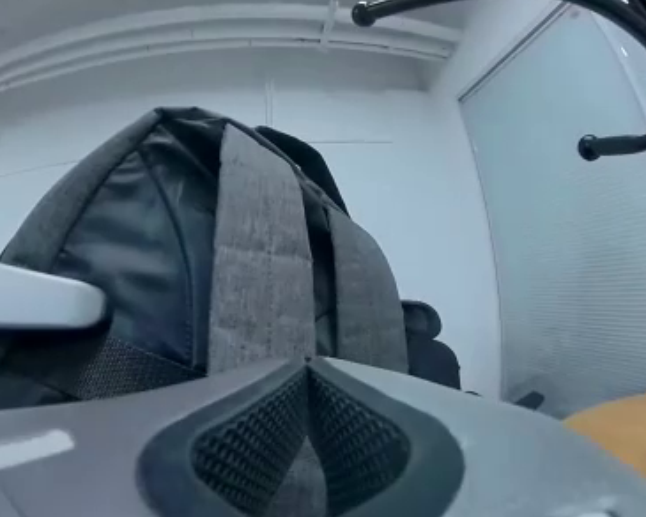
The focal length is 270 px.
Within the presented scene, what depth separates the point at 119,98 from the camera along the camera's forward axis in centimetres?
137.4

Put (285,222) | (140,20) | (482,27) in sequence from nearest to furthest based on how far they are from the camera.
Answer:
(285,222) < (140,20) < (482,27)

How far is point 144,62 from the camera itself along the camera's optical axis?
4.641ft

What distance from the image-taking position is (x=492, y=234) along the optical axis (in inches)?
60.82

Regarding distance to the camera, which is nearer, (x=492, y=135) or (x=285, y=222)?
(x=285, y=222)

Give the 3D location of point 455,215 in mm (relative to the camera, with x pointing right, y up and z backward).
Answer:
(916, 285, -1735)

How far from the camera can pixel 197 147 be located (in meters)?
0.187

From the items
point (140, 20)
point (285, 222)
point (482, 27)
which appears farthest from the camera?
point (482, 27)

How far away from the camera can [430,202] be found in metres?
1.725

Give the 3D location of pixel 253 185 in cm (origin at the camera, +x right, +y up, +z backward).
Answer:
(-5.1, 5.4, -19.0)

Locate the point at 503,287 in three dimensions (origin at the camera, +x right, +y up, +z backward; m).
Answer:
(1.112, -0.197, -1.502)

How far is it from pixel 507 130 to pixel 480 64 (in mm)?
479

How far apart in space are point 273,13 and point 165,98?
91.5 centimetres

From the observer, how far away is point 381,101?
177.7cm

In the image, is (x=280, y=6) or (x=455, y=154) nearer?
(x=280, y=6)

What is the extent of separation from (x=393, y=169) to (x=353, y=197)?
0.366 meters

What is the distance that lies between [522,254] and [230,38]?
6.856 ft

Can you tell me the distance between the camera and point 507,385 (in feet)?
4.870

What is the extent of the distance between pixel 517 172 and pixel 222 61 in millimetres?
2065

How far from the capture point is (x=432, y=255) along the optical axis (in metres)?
1.671

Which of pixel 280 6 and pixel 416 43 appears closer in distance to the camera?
pixel 280 6

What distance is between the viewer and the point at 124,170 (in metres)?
0.153

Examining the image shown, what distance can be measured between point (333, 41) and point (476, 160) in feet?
3.922
